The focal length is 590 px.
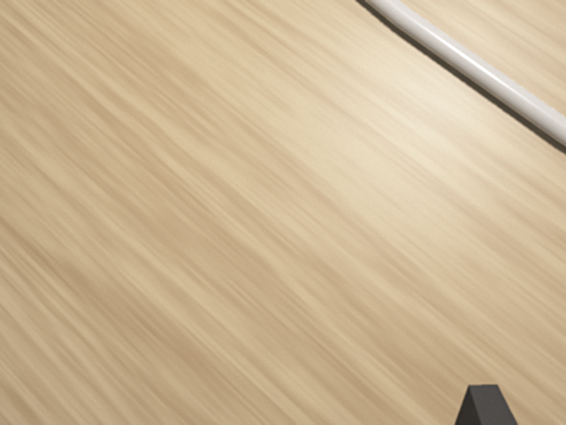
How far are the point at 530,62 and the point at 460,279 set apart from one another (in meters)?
0.07

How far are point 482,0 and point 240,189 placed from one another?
0.325ft

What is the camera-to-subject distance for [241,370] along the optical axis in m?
0.19

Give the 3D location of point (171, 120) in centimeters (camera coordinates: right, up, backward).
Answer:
(-3.9, 3.2, -20.5)

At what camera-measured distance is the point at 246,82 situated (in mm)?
202

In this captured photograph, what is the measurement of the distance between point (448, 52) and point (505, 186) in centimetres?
4.5

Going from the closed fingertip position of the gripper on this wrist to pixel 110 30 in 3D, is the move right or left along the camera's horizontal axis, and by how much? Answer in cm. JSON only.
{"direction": "left", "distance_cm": 4.9}

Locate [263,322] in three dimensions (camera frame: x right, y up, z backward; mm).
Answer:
(-6, -36, -190)

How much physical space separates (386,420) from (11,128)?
0.17 metres

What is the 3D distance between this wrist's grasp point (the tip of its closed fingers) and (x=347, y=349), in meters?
0.06

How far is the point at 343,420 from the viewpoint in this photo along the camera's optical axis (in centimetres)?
18.2

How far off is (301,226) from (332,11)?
74 millimetres

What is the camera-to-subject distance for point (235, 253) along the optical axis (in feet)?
0.64

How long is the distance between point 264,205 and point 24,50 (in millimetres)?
112

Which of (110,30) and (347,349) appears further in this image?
(110,30)

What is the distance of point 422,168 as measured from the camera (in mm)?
189

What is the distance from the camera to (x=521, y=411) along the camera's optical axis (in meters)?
0.17

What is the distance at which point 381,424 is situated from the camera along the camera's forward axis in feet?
0.59

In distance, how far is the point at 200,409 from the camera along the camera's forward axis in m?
0.19

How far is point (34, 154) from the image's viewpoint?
0.695ft

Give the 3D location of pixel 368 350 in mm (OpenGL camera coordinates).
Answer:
(26, -42, -184)
